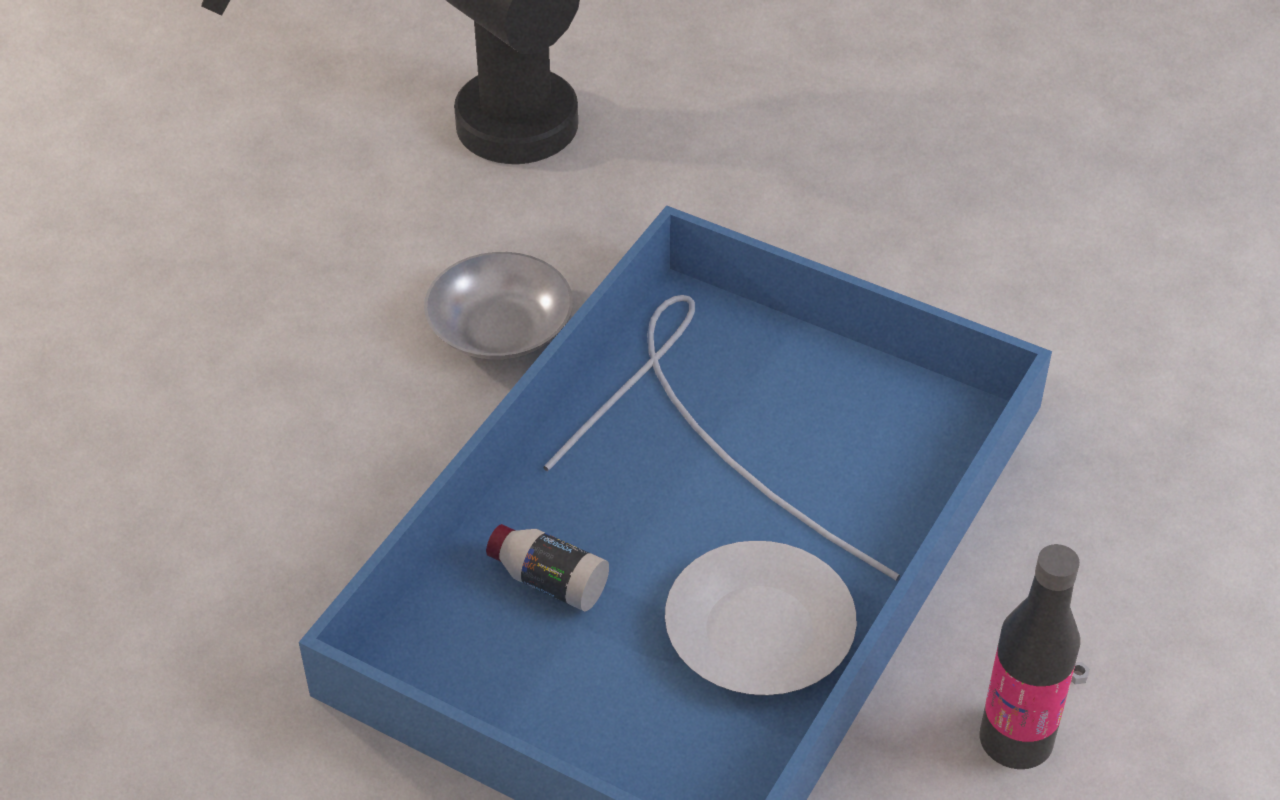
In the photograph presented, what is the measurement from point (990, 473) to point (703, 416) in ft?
0.89

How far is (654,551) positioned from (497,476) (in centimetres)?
16.3

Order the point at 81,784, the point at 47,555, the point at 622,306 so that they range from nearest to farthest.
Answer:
the point at 81,784, the point at 47,555, the point at 622,306

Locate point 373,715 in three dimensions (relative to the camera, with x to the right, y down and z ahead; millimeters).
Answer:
(-215, 254, 1642)

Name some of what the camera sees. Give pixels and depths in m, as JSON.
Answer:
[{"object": "bottle", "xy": [550, 565], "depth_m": 1.713}, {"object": "nut", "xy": [1081, 669], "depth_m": 1.690}]

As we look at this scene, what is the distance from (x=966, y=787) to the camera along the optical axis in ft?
5.31

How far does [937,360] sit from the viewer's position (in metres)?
1.91

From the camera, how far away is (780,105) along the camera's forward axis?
219.9 centimetres

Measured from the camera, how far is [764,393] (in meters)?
1.91

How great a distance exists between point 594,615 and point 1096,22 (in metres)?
1.00

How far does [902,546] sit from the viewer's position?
1.78 meters

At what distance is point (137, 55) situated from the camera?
2261 mm

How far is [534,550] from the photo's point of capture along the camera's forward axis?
172.0cm

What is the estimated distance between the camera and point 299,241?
205.4 cm

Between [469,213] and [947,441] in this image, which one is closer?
[947,441]

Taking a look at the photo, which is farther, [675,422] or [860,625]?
[675,422]

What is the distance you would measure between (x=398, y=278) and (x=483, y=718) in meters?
0.53

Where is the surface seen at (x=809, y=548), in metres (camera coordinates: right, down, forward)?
(0.148, 0.130, 1.780)
